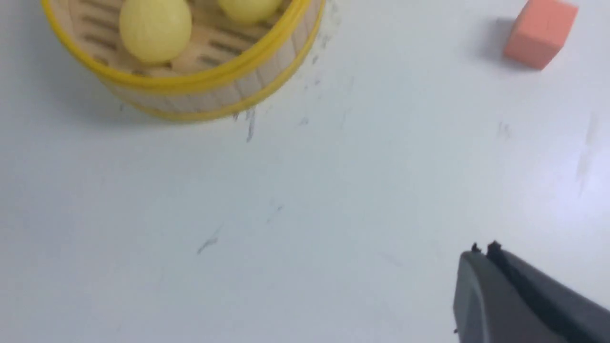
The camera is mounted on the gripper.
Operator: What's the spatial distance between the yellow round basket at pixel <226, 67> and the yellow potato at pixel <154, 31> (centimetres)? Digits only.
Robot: 6.6
